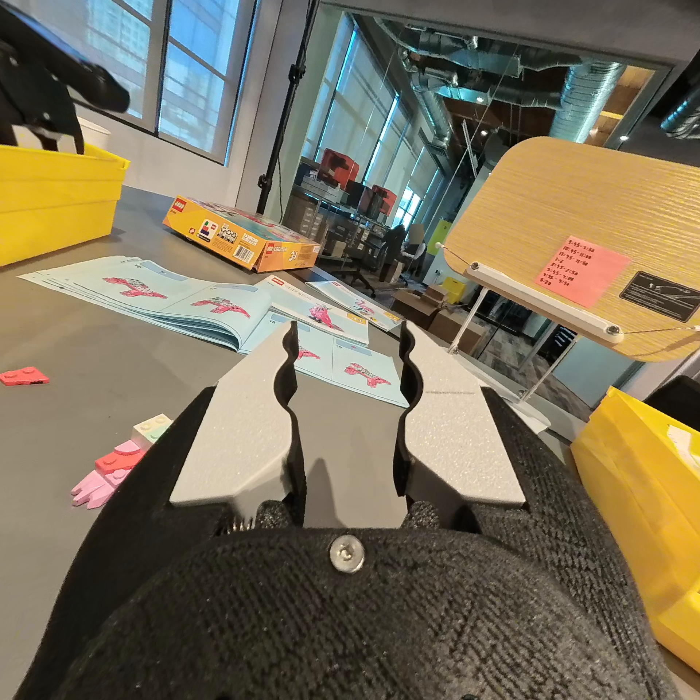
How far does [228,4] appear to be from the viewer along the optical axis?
252.0cm

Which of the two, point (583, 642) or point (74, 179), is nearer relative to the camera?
point (583, 642)

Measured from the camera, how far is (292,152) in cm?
329.7

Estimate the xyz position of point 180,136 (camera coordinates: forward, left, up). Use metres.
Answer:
(2.736, 1.581, 1.992)

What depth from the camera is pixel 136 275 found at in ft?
1.13

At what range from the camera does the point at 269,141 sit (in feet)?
10.18

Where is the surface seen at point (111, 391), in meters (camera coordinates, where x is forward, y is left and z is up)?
(0.197, 0.160, -0.027)

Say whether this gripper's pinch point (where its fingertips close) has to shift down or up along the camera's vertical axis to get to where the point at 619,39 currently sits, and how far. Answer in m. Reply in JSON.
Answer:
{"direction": "up", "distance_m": 1.998}

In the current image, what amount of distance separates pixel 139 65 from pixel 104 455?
3443mm

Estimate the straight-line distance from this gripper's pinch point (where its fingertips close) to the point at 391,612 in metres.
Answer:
0.12

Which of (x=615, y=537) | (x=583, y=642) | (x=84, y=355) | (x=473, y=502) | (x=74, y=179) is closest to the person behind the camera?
(x=583, y=642)

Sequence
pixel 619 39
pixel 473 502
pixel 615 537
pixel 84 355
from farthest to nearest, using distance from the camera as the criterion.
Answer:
pixel 619 39
pixel 615 537
pixel 84 355
pixel 473 502

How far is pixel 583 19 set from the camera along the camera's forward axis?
6.446 feet

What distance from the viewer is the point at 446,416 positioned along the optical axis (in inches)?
3.22

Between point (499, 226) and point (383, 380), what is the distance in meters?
0.31

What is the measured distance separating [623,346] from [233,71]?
12.803 ft

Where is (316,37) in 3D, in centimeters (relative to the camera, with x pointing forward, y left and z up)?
(285.2, 32.7, 303.2)

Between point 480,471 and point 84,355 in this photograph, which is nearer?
point 480,471

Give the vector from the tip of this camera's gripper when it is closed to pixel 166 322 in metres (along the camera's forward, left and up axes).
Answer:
(0.133, 0.178, 0.013)

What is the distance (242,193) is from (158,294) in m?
3.68

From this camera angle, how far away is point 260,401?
0.285 feet

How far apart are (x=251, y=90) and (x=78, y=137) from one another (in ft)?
11.73

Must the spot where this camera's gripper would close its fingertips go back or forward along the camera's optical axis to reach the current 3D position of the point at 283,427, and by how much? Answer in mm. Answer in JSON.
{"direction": "back", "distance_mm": 75}

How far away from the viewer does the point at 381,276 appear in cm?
412.7

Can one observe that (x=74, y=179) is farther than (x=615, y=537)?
Yes

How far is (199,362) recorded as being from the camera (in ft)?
0.85
